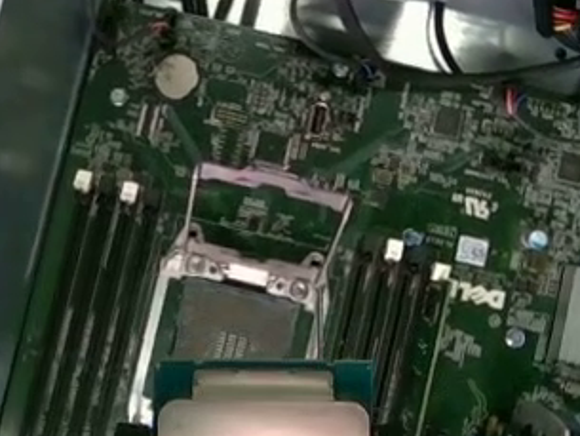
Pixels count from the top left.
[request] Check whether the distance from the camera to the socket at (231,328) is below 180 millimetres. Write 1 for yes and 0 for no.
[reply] 0
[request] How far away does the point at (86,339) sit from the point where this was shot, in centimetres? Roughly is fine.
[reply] 33 centimetres
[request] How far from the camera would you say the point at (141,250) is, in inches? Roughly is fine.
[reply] 13 inches
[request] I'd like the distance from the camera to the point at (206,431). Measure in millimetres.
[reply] 150 millimetres
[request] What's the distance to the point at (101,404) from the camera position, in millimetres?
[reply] 331 millimetres
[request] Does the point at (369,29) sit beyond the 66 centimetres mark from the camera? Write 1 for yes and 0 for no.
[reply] 0
